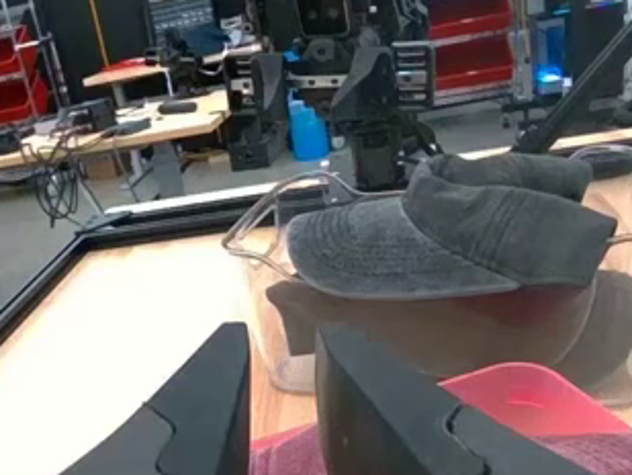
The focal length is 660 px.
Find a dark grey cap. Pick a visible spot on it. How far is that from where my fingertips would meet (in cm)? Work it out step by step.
Where the fingertips would meet: at (286, 358), depth ≈ 11.0 cm
Dark grey cap: at (457, 238), depth ≈ 36.8 cm
Ahead = object depth - fingertip depth = 36.8 - 11.0 = 25.8 cm
Right of the fingertips ≈ 11.9 cm
Down from the fingertips ≈ -2.1 cm
Total distance = √(ahead² + right² + down²) = √(25.8² + 11.9² + (-2.1)²) = 28.5 cm
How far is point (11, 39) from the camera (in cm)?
456.0
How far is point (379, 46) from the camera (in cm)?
54.1
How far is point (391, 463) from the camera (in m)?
0.07
